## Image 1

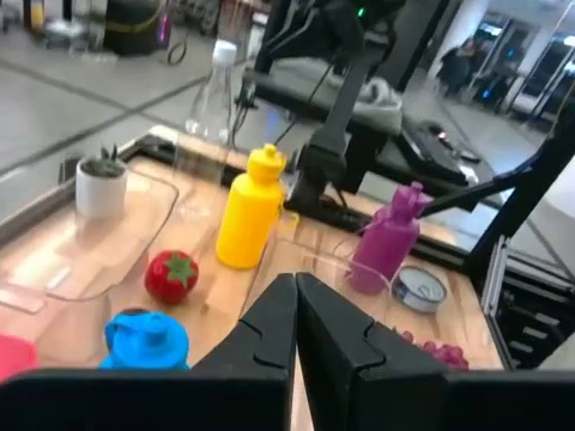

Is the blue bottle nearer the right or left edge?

left

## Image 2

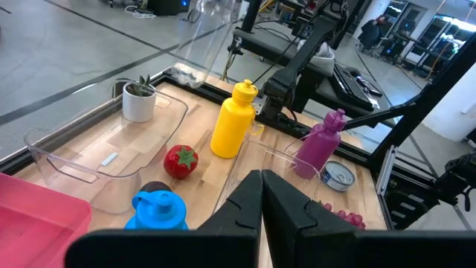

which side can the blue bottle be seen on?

left

